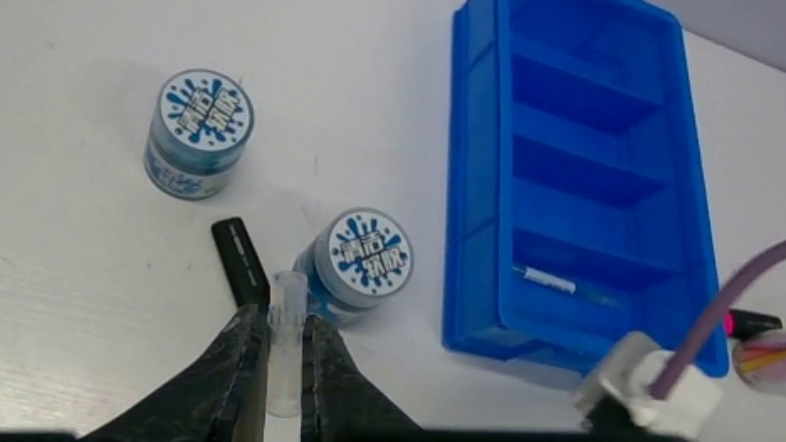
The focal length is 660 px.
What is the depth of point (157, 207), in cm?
46.1
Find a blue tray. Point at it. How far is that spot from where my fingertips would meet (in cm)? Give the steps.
Where the fingertips would meet: at (285, 327), depth ≈ 14.9 cm
Blue tray: at (590, 41), depth ≈ 63.8 cm
Forward = object depth - fingertip depth = 63.8 - 14.9 = 48.9 cm
Right of the fingertips ≈ 27.7 cm
Down from the fingertips ≈ -22.3 cm
Straight-line distance = sqrt(forward^2 + right^2 + down^2) = sqrt(48.9^2 + 27.7^2 + (-22.3)^2) = 60.5 cm
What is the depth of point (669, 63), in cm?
59.6
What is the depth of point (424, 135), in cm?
56.5
